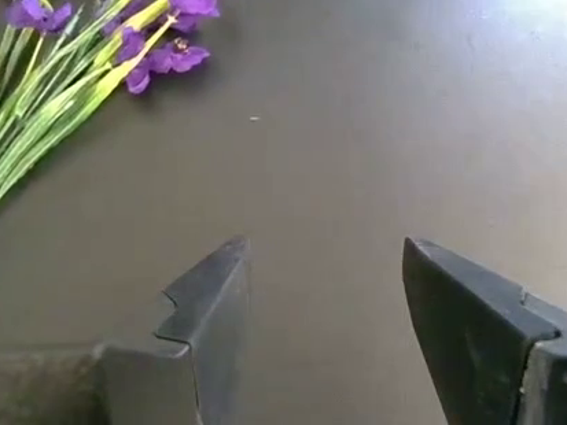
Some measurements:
How far must the end effector move forward until its tips are level with the magenta bloom at pixel 195,0? -> 159 mm
Give the horizontal offset in the image from the fingertips to the magenta bloom at pixel 195,0. -> 64 mm left
